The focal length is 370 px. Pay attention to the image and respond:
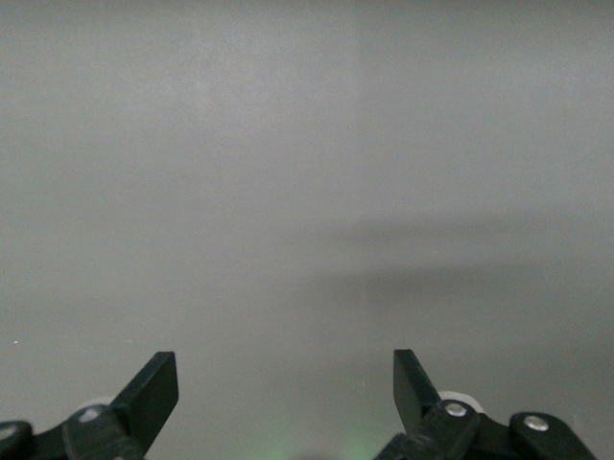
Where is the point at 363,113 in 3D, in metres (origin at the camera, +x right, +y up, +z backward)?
(0.073, 0.167, -0.513)

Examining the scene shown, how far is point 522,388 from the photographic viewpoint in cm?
61.7

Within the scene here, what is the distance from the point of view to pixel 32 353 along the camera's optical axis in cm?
61.4

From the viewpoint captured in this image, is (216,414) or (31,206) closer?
(31,206)

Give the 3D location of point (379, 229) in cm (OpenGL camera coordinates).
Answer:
(10.3, 0.7, -55.3)

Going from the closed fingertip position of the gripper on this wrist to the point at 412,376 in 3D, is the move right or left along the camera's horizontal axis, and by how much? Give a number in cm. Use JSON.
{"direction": "right", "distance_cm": 4.5}

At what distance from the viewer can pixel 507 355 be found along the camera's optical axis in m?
0.602

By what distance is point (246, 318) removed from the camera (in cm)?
59.2

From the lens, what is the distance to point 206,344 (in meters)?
0.605

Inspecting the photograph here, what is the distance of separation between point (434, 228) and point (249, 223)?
27.4 cm

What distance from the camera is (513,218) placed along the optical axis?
1.793ft

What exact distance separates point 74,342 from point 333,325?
428 mm

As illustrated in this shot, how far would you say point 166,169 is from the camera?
1.759ft

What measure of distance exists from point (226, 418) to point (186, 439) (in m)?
0.087

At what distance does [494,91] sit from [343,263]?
0.318m

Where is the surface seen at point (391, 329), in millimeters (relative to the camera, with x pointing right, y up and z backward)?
(131, -152, -593)

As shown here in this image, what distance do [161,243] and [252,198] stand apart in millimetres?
158

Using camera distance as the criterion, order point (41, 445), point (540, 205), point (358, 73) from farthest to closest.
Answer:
point (540, 205) > point (358, 73) > point (41, 445)

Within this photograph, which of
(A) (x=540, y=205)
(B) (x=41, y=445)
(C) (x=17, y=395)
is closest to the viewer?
(B) (x=41, y=445)

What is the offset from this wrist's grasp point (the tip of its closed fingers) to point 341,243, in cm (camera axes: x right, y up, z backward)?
(5.7, 4.8, -39.5)

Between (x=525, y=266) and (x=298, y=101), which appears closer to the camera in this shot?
(x=298, y=101)

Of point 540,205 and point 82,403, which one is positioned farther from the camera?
point 82,403

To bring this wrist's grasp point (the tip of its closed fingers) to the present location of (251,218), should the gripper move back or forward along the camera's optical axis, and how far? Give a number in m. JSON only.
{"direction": "forward", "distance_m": 0.388}

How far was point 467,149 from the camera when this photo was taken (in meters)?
0.523

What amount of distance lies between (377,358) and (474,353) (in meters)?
0.158

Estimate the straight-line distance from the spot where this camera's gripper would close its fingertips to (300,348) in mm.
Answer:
457

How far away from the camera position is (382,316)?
58.8cm
